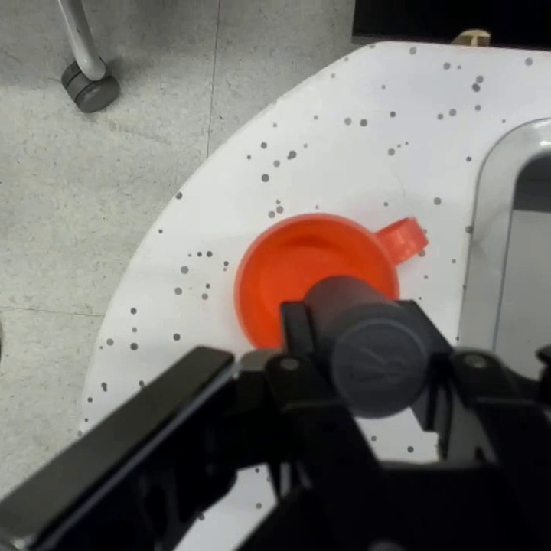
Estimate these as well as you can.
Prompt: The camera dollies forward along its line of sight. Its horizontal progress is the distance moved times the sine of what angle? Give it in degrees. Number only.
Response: 6

